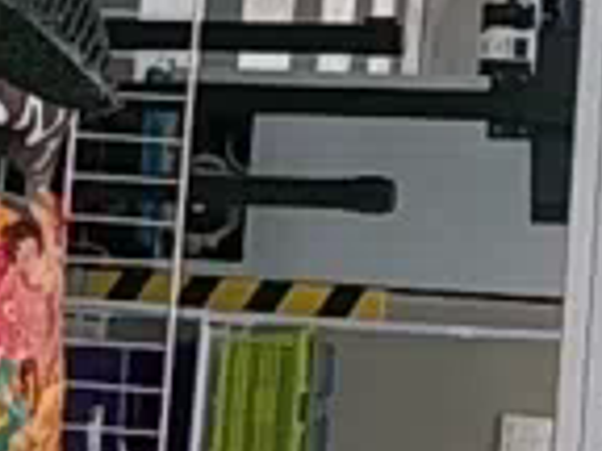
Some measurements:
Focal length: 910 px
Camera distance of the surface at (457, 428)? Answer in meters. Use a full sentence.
The distance from the camera to the surface at (457, 428) is 2.16 metres.

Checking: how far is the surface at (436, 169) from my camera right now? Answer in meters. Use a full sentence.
The photo places the surface at (436, 169) at a depth of 2.30 metres.

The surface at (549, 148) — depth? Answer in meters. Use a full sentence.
The distance from the camera to the surface at (549, 148) is 1.50 metres.

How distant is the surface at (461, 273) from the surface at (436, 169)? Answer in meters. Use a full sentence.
A string stretched from the surface at (436, 169) to the surface at (461, 273) would measure 0.27 metres.

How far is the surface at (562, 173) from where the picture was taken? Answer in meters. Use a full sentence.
Seen from the camera, the surface at (562, 173) lies at a depth of 1.51 metres.

